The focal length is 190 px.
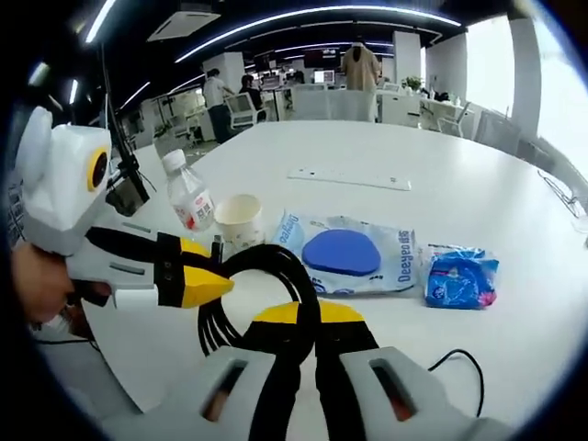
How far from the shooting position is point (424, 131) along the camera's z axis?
74.0 centimetres

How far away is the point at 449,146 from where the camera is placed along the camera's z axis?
59.6 cm

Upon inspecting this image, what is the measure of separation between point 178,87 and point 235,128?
136.81 inches

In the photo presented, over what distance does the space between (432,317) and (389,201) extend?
9.46 inches

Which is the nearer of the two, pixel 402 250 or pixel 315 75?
pixel 402 250

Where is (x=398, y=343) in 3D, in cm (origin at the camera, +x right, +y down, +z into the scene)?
(10.7, 14.8, 16.5)

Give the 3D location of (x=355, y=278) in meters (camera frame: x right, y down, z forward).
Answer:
(0.066, 0.085, 0.235)

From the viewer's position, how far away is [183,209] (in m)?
0.23

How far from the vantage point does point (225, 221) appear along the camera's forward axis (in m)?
0.26

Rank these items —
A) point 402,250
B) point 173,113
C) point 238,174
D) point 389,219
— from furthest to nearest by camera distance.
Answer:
point 173,113 > point 238,174 > point 389,219 > point 402,250

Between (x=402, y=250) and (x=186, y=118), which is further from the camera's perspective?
(x=186, y=118)

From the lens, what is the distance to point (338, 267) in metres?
0.25

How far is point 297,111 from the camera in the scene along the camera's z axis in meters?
1.03

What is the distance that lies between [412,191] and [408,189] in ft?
0.04

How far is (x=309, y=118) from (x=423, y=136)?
0.64 meters

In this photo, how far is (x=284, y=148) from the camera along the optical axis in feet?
2.10

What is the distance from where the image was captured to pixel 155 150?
1.50 m
